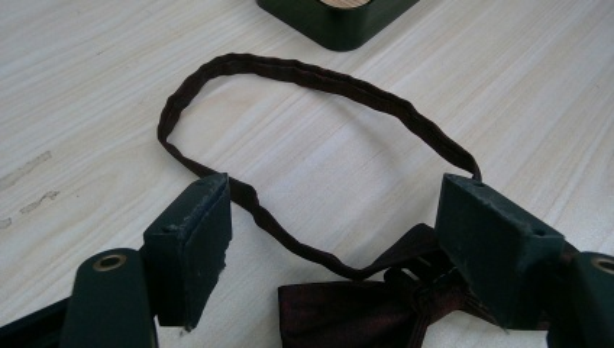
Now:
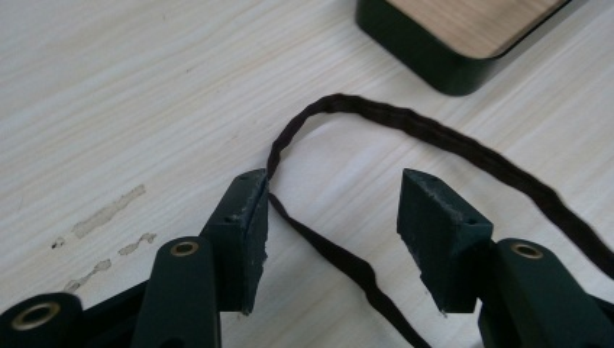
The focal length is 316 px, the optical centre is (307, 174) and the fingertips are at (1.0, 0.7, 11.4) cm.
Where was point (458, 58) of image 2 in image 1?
[334, 11]
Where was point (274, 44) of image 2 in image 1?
[181, 25]
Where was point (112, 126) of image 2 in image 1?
[21, 105]
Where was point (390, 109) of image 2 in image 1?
[278, 63]
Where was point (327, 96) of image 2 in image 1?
[221, 56]
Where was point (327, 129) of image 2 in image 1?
[227, 88]
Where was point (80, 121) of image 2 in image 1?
out of view
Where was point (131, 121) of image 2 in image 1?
[41, 99]
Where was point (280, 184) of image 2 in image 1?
[180, 137]
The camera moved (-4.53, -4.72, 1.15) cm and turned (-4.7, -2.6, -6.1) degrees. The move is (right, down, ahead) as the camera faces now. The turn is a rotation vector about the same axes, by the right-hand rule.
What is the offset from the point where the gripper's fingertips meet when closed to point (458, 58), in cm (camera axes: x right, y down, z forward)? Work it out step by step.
In image 1: (334, 11)
Lens distortion: small
Corrected for the turn = (334, 11) rotated by (4.7, 2.6, 6.1) degrees = (370, -20)
Disparity in x = 370 - 458 = -88 px
Pixels from centre = 370 - 307 = 63 px
Depth = (focal length * move right - pixels from centre * move ahead) / disparity = (316 * (-4.53) - 63 * 1.15) / (-88) = (-1431.48 - 72.45) / (-88) = -1503.93 / (-88) = 17.1 cm
Right of the camera = (x - centre x) * depth / focal length = (458 - 307) * 17.1 / 316 = 8.2 cm
Down from the camera = (y - centre y) * depth / focal length = (58 - 174) * 17.1 / 316 = -6.3 cm
Offset = (right, down, depth) - fingertips = (8.2, -6.3, 17.1) - (1.0, 0.7, 11.4) = (7.2, -7.0, 5.7) cm
Would closing now pinch that exact spot? no
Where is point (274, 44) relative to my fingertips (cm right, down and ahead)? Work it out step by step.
In image 1: (181, 25)
Lens distortion: small
Corrected for the turn = (181, 25) rotated by (4.7, 2.6, 6.1) degrees = (210, -18)
Disparity in x = 210 - 274 = -64 px
Pixels from centre = 210 - 307 = -97 px
Depth = (focal length * move right - pixels from centre * move ahead) / disparity = (316 * (-4.53) - (-97) * 1.15) / (-64) = (-1431.48 - (-111.55)) / (-64) = -1319.93 / (-64) = 20.6 cm
Right of the camera = (x - centre x) * depth / focal length = (274 - 307) * 20.6 / 316 = -2.2 cm
Down from the camera = (y - centre y) * depth / focal length = (44 - 174) * 20.6 / 316 = -8.5 cm
Offset = (right, down, depth) - fingertips = (-2.2, -8.5, 20.6) - (1.0, 0.7, 11.4) = (-3.2, -9.2, 9.2) cm
Would closing now pinch that exact spot? no
